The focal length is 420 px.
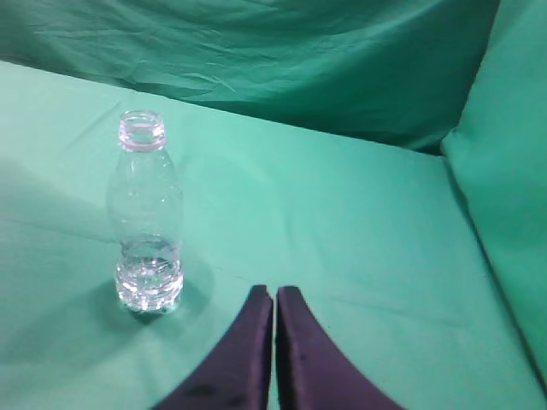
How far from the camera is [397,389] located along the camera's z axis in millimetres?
322

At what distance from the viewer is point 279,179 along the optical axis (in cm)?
54.1

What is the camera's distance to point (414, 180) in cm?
57.3

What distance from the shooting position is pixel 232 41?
65.5 cm

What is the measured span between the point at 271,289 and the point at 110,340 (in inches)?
5.54

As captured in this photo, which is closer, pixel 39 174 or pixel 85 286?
pixel 85 286

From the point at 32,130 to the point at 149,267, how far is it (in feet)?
1.17

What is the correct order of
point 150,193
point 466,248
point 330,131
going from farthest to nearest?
point 330,131 > point 466,248 > point 150,193

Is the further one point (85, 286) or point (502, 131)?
point (502, 131)

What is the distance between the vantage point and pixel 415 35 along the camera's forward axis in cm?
56.6

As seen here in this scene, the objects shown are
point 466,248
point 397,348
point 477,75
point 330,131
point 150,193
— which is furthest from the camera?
point 330,131

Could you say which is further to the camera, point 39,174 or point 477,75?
point 477,75

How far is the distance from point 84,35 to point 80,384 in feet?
1.96

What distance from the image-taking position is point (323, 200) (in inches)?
20.27

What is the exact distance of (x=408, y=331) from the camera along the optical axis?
367mm

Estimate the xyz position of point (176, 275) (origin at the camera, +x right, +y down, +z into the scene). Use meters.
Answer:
(-0.083, 0.072, 0.354)

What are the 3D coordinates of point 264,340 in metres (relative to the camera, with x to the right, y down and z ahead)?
(-0.002, 0.031, 0.087)

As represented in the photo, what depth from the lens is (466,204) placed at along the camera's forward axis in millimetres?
537

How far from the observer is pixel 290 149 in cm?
60.7

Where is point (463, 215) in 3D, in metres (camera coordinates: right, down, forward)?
(0.231, 0.032, 0.518)

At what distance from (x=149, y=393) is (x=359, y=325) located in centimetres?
17.8

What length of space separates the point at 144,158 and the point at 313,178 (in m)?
0.30
